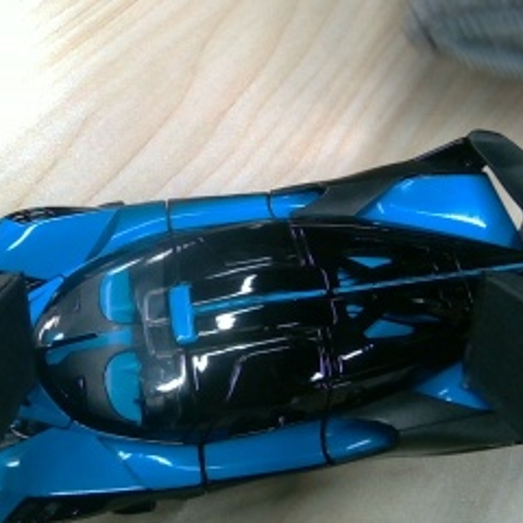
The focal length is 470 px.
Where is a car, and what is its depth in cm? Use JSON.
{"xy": [251, 319], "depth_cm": 9.1}
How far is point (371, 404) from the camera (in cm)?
9.2
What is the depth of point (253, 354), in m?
0.089
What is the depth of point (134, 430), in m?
0.093
